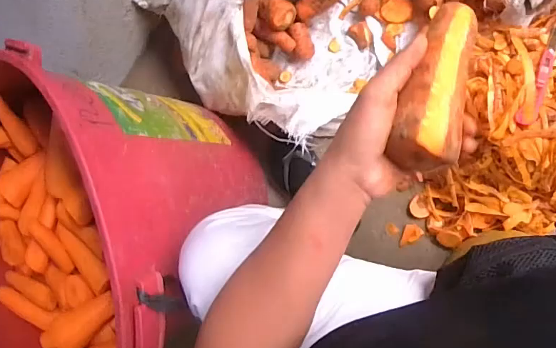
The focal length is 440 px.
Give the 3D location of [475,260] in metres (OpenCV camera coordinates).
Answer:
(0.173, 0.082, 0.361)

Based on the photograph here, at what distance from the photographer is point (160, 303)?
411 mm

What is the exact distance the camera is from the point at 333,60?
0.823m

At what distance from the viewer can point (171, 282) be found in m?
0.471

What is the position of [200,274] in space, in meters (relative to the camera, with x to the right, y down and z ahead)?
(-0.076, 0.091, 0.398)

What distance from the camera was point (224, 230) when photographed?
0.427 metres

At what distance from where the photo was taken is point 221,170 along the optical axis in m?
0.688

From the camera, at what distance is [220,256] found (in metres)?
0.399

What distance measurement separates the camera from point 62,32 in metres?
0.682

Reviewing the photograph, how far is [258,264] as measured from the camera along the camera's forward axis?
347mm

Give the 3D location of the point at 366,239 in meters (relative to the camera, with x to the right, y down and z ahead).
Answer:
(0.171, 0.132, 0.854)

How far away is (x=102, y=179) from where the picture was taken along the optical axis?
402 mm
